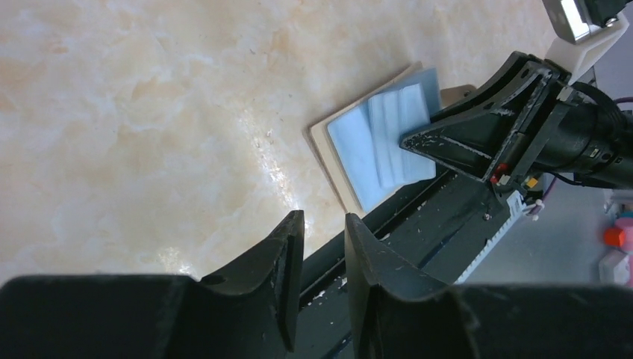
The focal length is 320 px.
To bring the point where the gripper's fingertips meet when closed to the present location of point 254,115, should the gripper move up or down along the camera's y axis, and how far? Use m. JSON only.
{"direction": "up", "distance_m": 0.071}

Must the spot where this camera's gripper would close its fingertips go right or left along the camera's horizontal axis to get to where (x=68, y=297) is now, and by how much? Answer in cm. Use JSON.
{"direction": "left", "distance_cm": 2.6}

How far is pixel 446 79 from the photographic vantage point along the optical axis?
0.387 m

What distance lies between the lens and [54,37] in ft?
0.632

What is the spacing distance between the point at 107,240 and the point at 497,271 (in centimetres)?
46.6

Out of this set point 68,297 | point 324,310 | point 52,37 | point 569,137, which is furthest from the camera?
point 324,310

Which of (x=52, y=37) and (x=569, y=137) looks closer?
(x=52, y=37)

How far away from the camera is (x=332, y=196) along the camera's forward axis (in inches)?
11.98

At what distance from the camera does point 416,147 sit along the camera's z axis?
11.64 inches

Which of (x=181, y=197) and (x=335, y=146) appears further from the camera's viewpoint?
(x=335, y=146)

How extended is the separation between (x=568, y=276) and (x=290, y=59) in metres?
0.625

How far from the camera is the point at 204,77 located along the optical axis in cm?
23.9

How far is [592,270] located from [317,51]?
2.295 ft

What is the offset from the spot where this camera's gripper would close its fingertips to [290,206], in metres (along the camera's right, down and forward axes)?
(-0.027, 0.004, 0.132)

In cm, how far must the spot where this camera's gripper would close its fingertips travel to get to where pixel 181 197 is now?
13.2

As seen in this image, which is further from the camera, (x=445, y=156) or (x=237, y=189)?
(x=445, y=156)

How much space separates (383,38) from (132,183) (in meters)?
0.269

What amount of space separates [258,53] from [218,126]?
0.229ft

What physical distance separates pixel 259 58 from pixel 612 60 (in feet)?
2.245

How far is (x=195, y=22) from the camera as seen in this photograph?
235 mm

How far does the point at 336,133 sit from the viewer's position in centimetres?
29.2

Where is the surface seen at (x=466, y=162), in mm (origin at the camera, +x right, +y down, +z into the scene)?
(130, -15, 290)

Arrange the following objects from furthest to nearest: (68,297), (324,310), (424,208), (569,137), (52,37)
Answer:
(424,208)
(324,310)
(569,137)
(52,37)
(68,297)

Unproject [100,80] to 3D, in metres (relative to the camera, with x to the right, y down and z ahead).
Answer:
(-0.143, -0.064, 0.205)

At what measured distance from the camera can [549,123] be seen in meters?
0.239

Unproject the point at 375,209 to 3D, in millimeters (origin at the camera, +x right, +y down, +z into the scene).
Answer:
(55, 31, 337)

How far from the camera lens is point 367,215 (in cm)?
33.4
